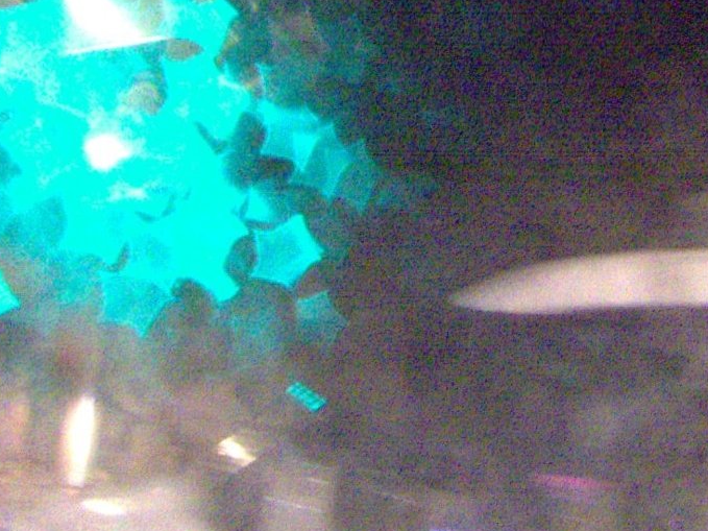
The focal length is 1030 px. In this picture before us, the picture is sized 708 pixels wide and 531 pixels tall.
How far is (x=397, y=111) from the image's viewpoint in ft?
37.7

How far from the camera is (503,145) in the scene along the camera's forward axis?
37.3 feet

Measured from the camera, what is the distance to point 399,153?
12.1 metres

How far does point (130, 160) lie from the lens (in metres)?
8.70

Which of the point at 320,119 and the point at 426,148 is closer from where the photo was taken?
the point at 426,148

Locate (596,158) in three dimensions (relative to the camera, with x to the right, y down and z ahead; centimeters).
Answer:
(256, -111, 1070)

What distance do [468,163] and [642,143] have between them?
194 cm

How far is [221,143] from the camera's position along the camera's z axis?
14.9 meters

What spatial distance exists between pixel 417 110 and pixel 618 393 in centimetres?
1062

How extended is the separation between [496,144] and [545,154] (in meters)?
0.55

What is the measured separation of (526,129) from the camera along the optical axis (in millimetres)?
12113

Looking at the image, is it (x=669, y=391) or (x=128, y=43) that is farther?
(x=128, y=43)

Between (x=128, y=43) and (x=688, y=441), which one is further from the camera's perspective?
(x=128, y=43)

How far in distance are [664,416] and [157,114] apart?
725 centimetres

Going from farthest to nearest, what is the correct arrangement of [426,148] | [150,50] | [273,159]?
[273,159], [426,148], [150,50]

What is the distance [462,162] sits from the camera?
37.6ft

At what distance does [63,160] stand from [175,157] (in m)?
9.17

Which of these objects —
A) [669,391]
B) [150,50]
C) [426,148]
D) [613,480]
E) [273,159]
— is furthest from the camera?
[273,159]

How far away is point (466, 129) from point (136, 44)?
4455 mm

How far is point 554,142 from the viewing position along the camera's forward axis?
37.2 ft

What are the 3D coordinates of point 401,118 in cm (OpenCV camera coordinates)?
(58, -153, 1153)

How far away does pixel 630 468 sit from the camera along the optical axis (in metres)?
3.19

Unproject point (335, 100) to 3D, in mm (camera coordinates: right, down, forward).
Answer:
(-155, -2026, 13886)
